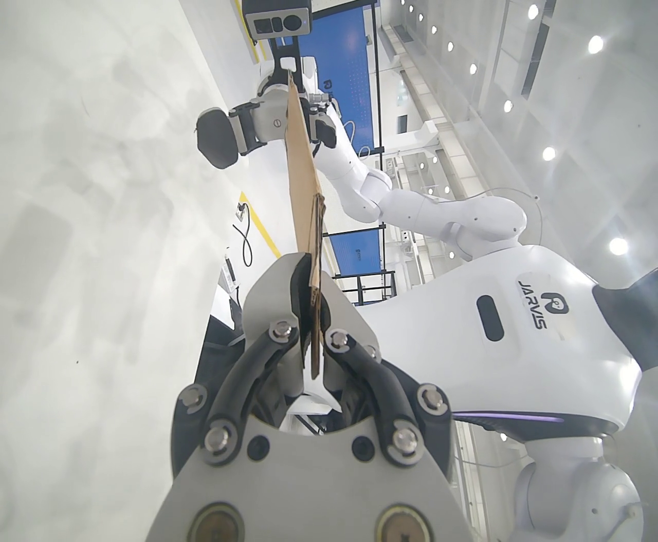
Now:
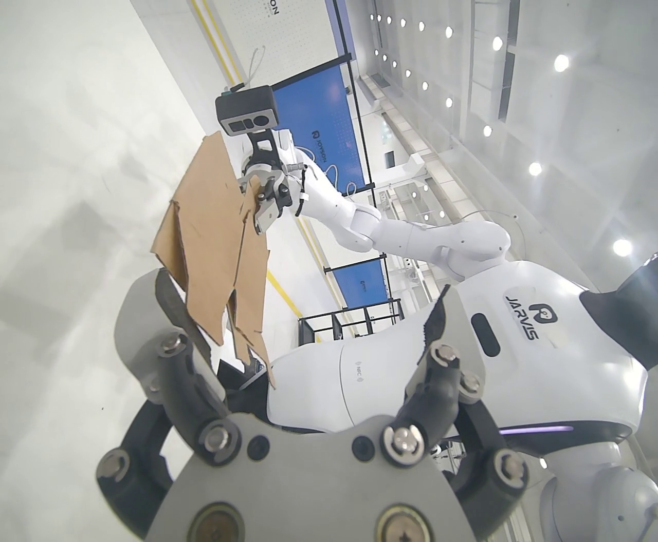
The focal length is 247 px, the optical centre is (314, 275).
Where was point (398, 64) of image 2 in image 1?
[424, 18]
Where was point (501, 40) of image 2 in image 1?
[538, 9]
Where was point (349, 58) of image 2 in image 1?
[374, 2]
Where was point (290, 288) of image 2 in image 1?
[284, 250]
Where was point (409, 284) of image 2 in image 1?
[403, 258]
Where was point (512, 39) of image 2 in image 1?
[549, 10]
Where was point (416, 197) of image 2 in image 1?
[423, 169]
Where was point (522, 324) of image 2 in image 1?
[531, 312]
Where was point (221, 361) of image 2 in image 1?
[211, 317]
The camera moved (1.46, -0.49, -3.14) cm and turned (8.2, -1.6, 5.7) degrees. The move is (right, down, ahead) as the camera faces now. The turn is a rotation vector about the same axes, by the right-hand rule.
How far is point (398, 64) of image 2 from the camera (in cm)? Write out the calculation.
Same point in image 1: (424, 18)
Lens distortion: too large to triangulate
Depth by eye ≈ 541.7 cm
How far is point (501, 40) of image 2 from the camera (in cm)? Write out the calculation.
Same point in image 1: (538, 9)
Lens distortion: too large to triangulate
Depth by eye ≈ 318.8 cm
